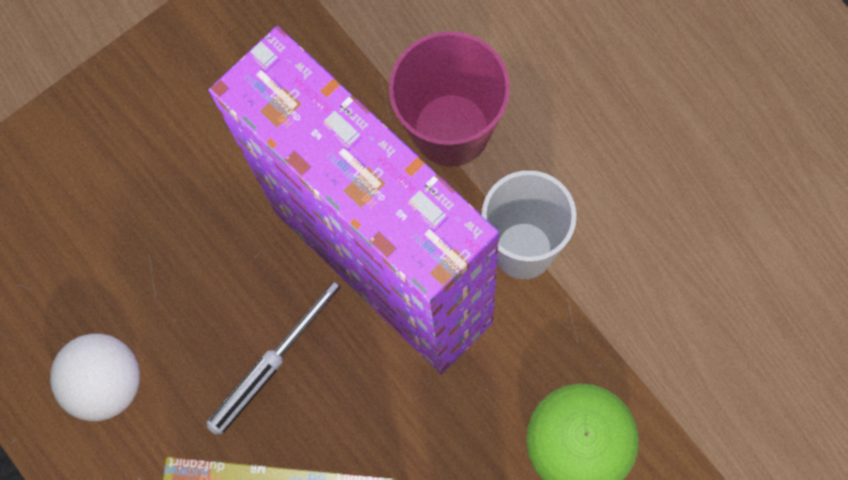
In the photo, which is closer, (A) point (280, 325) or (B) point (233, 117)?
(B) point (233, 117)

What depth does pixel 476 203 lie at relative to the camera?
1.060 m

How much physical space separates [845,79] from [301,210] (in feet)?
1.570

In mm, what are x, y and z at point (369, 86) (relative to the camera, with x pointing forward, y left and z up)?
(1089, 46, 128)

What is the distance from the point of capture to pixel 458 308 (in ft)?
2.798

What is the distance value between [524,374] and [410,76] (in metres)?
0.250

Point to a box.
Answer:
[362, 199]

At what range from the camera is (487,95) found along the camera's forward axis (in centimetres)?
104.5

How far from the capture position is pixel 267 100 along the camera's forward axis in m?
0.791

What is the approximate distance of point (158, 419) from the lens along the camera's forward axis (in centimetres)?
102.5

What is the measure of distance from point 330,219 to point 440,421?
26.0cm

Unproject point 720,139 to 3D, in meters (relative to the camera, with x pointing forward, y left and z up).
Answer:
(1.066, -0.243, 0.082)

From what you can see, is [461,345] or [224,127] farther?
[224,127]

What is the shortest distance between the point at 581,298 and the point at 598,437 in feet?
0.462

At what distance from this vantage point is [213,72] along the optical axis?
43.21 inches

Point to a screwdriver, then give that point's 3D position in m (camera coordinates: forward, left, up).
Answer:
(264, 369), at (1.015, 0.124, -0.101)

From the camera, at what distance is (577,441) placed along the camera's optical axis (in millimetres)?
933

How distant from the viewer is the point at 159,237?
1.063 m
